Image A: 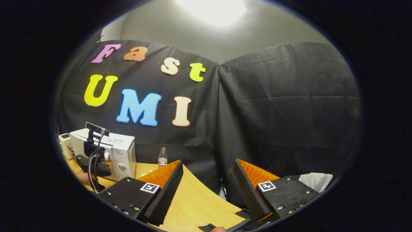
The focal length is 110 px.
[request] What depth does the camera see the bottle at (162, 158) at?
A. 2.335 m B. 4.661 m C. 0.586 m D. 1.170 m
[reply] C
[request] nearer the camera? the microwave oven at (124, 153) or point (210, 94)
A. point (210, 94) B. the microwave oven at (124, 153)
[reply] B
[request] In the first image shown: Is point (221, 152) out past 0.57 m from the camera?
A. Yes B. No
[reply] A
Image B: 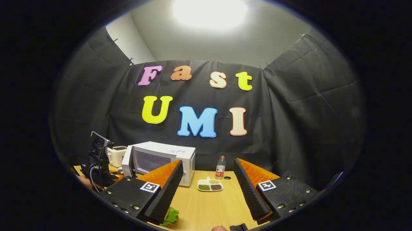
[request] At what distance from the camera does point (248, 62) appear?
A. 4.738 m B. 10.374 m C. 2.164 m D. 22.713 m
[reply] C
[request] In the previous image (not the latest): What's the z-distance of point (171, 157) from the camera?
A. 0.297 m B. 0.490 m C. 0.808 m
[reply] C
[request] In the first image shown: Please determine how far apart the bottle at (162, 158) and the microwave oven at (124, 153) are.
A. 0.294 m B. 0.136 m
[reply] A
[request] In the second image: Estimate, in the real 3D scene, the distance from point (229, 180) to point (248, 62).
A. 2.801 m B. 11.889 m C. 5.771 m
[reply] A
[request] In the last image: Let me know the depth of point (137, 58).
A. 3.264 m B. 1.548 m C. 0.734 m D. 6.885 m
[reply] B
